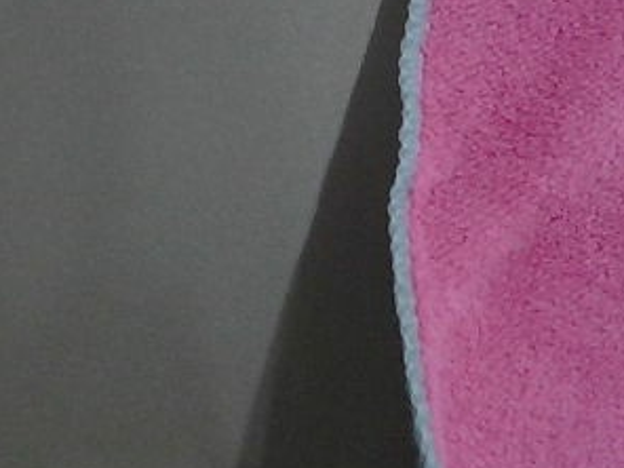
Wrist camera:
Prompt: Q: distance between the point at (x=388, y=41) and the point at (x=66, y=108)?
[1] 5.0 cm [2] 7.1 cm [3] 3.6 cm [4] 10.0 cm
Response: 2

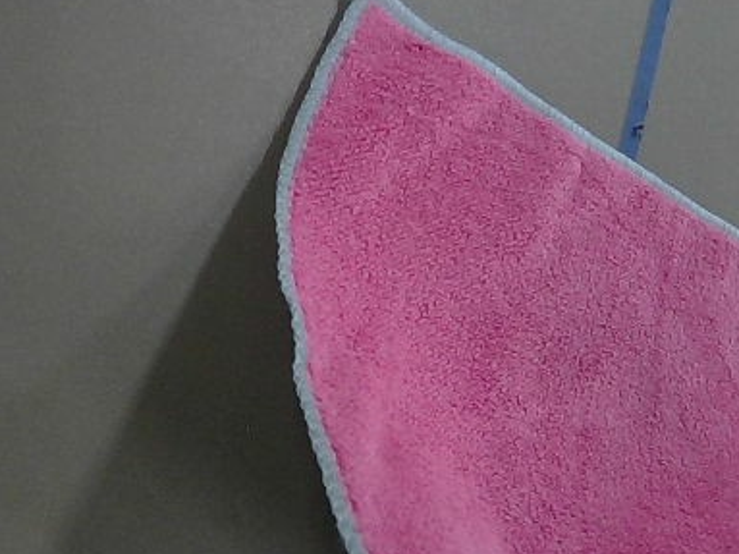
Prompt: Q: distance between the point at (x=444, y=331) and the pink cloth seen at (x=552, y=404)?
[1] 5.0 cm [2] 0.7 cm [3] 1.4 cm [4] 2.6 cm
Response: 1

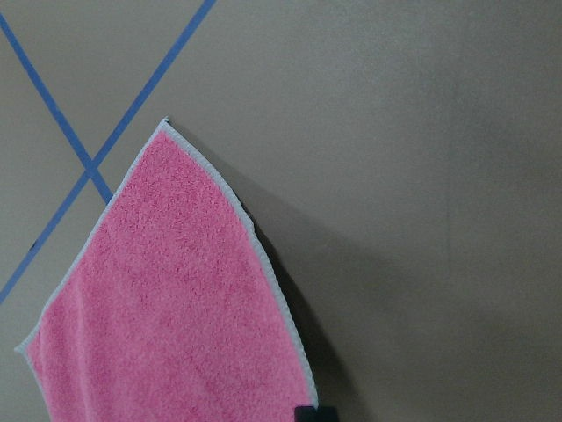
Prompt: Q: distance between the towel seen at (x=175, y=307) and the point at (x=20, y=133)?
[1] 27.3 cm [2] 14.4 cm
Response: 1

